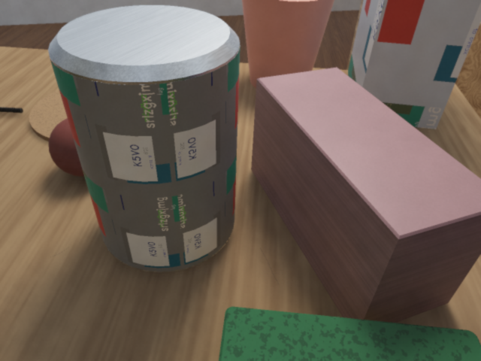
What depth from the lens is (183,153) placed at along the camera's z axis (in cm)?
15.1

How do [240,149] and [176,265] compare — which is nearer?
[176,265]

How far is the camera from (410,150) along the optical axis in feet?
0.56

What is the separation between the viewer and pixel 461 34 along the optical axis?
0.26m

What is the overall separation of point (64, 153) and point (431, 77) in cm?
25.7

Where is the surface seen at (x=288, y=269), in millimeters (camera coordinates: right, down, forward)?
(25, 46, 202)

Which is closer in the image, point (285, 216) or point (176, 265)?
point (176, 265)

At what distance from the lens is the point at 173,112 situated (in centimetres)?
13.8

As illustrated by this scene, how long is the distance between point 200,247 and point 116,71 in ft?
0.31

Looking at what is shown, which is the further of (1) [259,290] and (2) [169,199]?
(1) [259,290]

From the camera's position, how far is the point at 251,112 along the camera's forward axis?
12.74 inches

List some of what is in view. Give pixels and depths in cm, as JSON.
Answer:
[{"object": "box", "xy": [364, 195], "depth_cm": 14.7}]

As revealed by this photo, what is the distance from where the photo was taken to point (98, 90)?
0.13m

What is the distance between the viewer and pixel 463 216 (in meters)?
0.14

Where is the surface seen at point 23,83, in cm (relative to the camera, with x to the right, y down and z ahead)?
(-19.5, -8.8, 35.1)

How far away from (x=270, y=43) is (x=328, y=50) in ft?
8.60

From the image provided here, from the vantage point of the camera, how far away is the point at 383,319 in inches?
6.77

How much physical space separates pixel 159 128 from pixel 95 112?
0.90 inches
